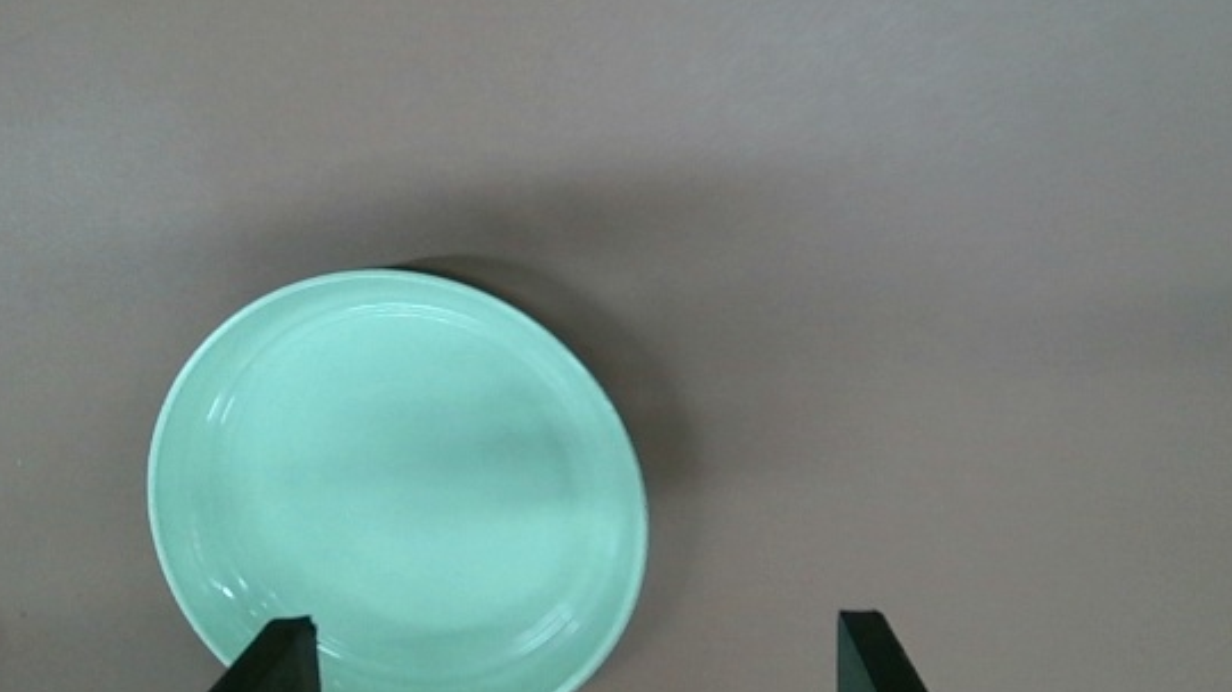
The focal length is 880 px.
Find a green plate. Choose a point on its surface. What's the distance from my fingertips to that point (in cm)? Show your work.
Where the fingertips would meet: at (577, 629), depth ≈ 16.4 cm
Green plate: at (390, 463), depth ≈ 36.1 cm
Ahead = object depth − fingertip depth = 36.1 − 16.4 = 19.7 cm
Right of the fingertips ≈ -9.0 cm
Down from the fingertips ≈ 0.4 cm
Total distance = √(ahead² + right² + down²) = √(19.7² + (-9.0)² + 0.4²) = 21.7 cm
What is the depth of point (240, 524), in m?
0.37
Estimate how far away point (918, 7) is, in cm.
31.5
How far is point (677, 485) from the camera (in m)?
0.36
